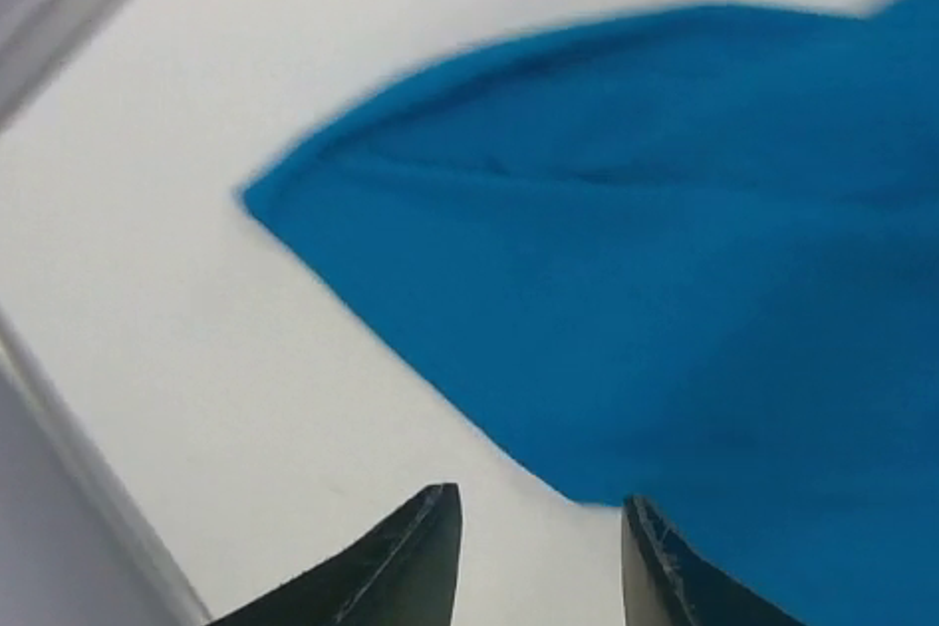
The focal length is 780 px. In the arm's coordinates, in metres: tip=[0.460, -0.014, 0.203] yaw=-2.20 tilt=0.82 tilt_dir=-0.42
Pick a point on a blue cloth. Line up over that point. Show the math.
Blue cloth: pixel (826, 293)
Where the gripper would land: (654, 424)
Error right in the picture ≈ 0.067 m
Error up in the picture ≈ 0.055 m
Picture right, in the arm's axes = (cos(yaw), sin(yaw)) = (cos(-2.20), sin(-2.20)) = (-0.589, -0.808)
Picture up, in the arm's axes = (-sin(yaw), cos(yaw)) = (0.808, -0.589)
Move = error right · picture right + error up · picture up = 0.067 · (-0.589, -0.808) + 0.055 · (0.808, -0.589) = (0.005, -0.087) m
New position = tip + move = (0.460, -0.014) + (0.005, -0.087) = (0.465, -0.101) m
Length of the move = √(0.005² + (-0.087)²) = 0.087 m
Already lined up (within 0.02 m)? 0.087 ≥ 0.02, so no
